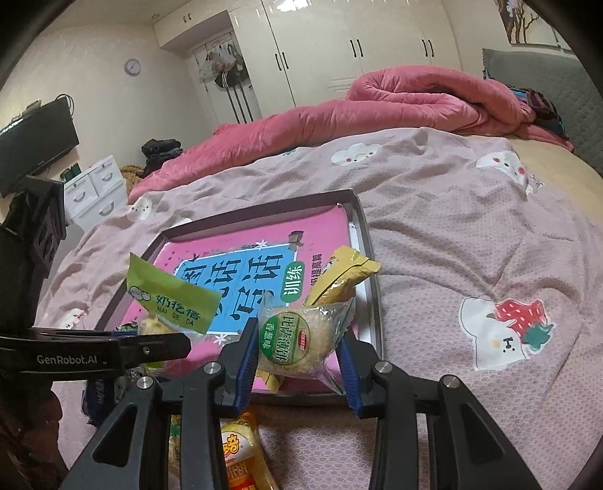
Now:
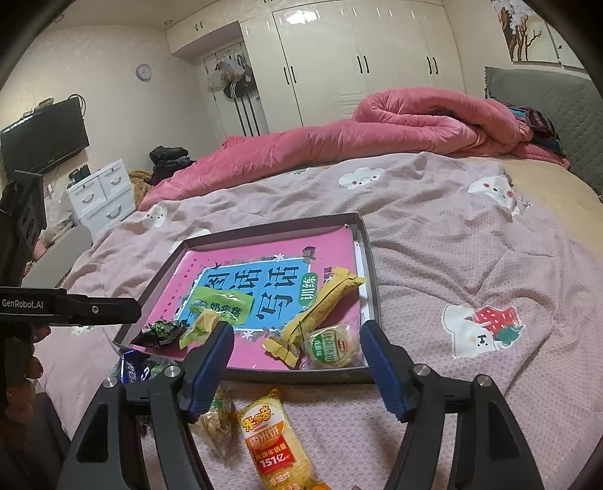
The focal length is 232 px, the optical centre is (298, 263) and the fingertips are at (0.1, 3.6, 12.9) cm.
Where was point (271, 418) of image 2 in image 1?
[239, 451]
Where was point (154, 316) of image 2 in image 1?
[128, 317]
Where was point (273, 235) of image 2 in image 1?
[257, 220]
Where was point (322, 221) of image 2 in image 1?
[312, 201]
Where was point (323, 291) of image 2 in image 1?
[320, 282]
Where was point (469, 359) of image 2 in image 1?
[496, 373]
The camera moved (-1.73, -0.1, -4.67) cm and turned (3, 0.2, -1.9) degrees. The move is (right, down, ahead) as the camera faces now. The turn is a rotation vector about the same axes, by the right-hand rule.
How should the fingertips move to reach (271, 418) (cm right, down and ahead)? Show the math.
Match in image 1: (239, 451)
Lens distortion: too large to triangulate
Depth ≈ 13.5 cm
Right of the camera ≈ -1.9 cm
Down from the camera ≈ 10.8 cm
Offset = (right, down, depth) - fingertips = (-1.9, 10.8, 13.5) - (0.1, 3.6, 12.9) = (-2.0, 7.2, 0.6) cm
Between the fingers? no
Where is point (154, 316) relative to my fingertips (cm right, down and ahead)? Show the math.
Match in image 1: (128, 317)
Lens distortion: too large to triangulate
Depth ≈ 27.8 cm
Right of the camera ≈ -20.6 cm
Down from the camera ≈ 7.4 cm
Offset = (right, down, depth) - fingertips = (-20.6, 7.4, 27.8) - (0.1, 3.6, 12.9) = (-20.7, 3.8, 14.9) cm
Between the fingers? no
